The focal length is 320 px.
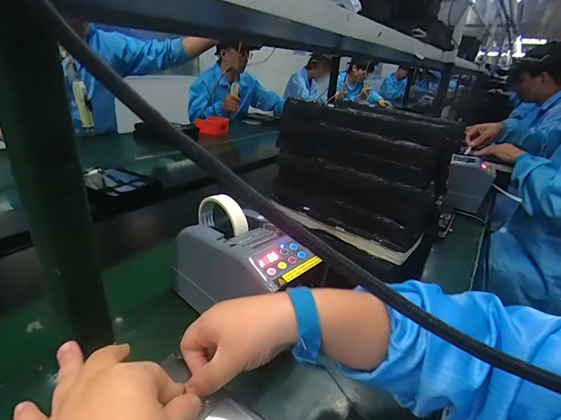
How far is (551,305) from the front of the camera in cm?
90.9

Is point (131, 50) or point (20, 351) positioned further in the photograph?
point (131, 50)

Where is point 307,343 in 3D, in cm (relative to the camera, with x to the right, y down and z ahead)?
(2.1, 10.4, 24.8)

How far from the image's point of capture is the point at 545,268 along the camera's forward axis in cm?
93.0

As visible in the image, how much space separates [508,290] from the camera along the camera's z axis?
964mm

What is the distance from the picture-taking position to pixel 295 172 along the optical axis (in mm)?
526

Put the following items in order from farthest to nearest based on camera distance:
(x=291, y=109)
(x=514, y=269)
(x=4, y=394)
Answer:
(x=514, y=269), (x=291, y=109), (x=4, y=394)

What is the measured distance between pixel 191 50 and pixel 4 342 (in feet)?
4.401

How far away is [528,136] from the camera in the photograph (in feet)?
3.903

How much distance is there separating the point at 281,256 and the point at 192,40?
1.333m

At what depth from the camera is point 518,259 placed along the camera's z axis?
100.2 centimetres

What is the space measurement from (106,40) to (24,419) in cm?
144.9

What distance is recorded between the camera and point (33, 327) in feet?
1.360

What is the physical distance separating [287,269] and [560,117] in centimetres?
152.2

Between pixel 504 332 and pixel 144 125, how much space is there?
4.868 feet

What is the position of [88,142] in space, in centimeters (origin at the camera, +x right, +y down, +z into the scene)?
(-83.5, -29.2, 137.8)

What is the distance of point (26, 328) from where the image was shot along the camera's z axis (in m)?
0.415

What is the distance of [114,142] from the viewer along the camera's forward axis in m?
1.418

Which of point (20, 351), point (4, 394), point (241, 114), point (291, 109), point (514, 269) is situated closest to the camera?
point (4, 394)

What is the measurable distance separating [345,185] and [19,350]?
476 millimetres

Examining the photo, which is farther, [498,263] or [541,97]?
[541,97]

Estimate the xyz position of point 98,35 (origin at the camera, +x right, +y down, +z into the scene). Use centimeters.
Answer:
(-72.7, -69.7, 126.5)

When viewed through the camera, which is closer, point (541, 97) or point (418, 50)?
point (418, 50)
